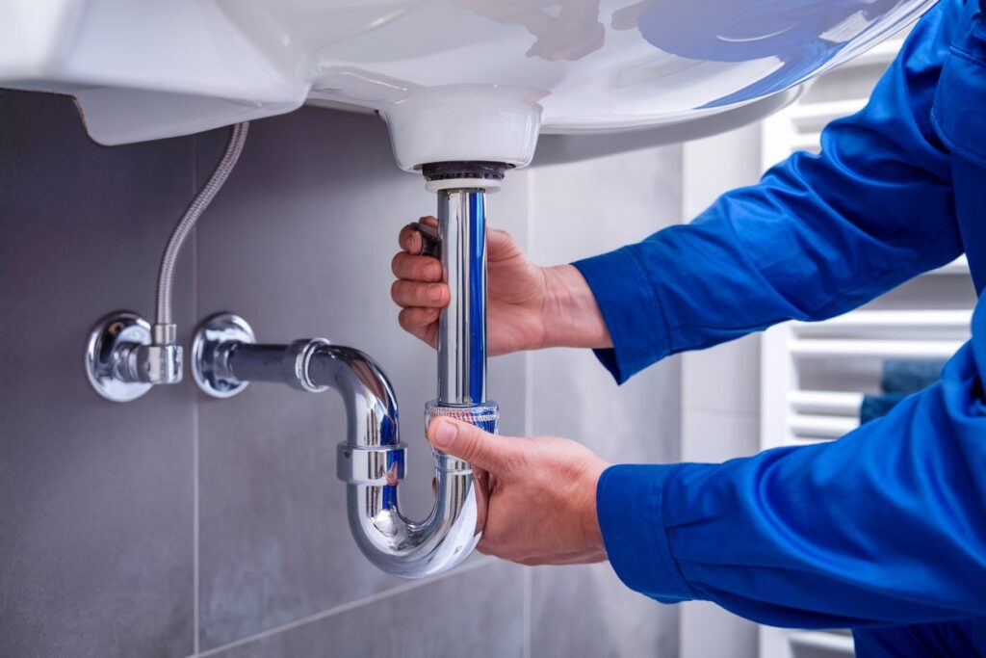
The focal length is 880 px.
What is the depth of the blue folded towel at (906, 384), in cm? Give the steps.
Endpoints: (859, 417), (946, 360)
Real size ≈ 14.0 cm
Size in pixels = √((946 − 859)² + (417 − 360)²) = 104 px
Distance from the camera = focal length × real size ÷ size in pixels = 880 × 14.0 ÷ 104 = 118.5 cm
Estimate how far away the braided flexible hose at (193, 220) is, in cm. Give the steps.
Endpoints: (237, 124), (156, 324)
Real size ≈ 15.2 cm
Size in pixels = √((237 − 156)² + (324 − 124)²) = 216 px
Distance from the camera = focal length × real size ÷ size in pixels = 880 × 15.2 ÷ 216 = 61.9 cm
